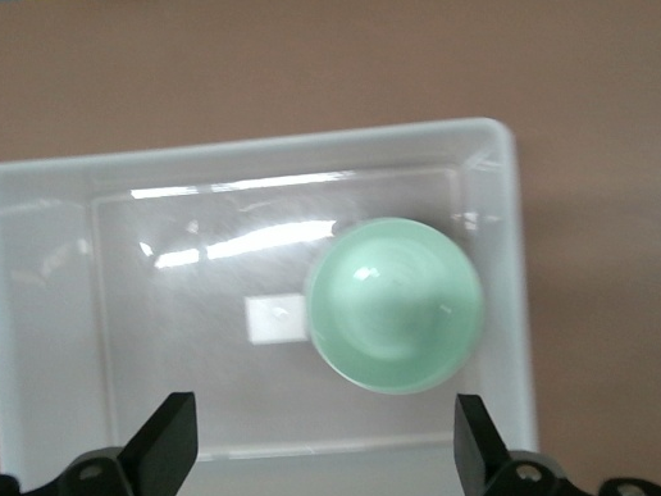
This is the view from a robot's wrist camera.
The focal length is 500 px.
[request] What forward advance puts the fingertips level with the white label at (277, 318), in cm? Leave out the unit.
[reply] 23
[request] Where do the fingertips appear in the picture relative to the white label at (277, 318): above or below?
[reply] below
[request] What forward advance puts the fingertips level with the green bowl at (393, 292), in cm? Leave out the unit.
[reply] 22
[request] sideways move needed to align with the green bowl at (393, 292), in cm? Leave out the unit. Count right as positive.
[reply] 4
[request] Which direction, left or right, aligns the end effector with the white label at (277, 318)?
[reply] left
